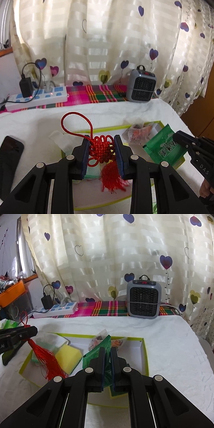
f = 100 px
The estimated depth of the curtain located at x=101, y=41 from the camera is 33.9 cm.
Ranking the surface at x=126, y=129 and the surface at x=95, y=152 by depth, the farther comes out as the surface at x=126, y=129.
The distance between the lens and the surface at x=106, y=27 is 31.6 cm.
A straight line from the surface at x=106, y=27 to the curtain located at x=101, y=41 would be 7.1 cm long.
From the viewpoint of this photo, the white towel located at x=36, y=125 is 22.1 cm away.
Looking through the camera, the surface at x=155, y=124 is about 28.5 cm away.
